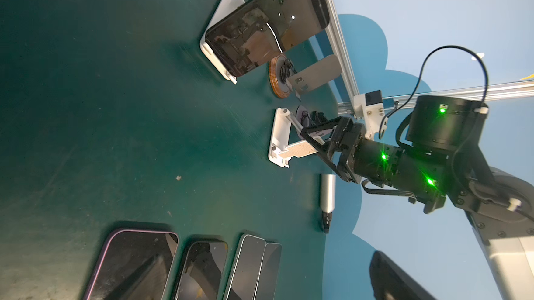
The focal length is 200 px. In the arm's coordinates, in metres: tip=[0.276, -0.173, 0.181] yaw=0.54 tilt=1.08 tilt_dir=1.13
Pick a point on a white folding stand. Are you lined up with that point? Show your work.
White folding stand: pixel (228, 4)
Spot straight below the gripper: (107, 210)
Offset right in the picture ≈ 0.135 m
Offset up in the picture ≈ 0.254 m
Picture right, in the arm's axes = (cos(yaw), sin(yaw)) = (cos(0.54), sin(0.54)) = (0.858, 0.514)
Picture up, in the arm's axes = (-sin(yaw), cos(yaw)) = (-0.514, 0.858)
Move = offset right × picture right + offset up × picture up = 0.135 × (0.858, 0.514) + 0.254 × (-0.514, 0.858) = (-0.015, 0.287) m
Goal = tip + move = (0.276, -0.173) + (-0.015, 0.287) = (0.261, 0.114) m
Distance to move = √((-0.015)² + 0.287²) = 0.287 m
Lined up (within 0.02 m)? 0.287 ≥ 0.02, so no
